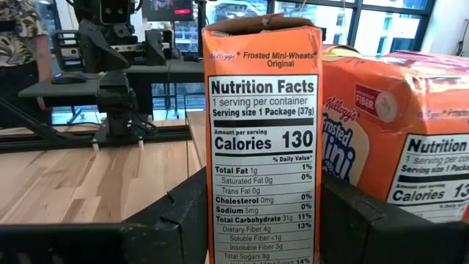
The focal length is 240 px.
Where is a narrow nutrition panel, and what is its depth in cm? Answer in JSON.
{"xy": [261, 182], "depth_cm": 7.9}
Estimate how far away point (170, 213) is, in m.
0.063
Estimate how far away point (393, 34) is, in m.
3.912
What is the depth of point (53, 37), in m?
0.334
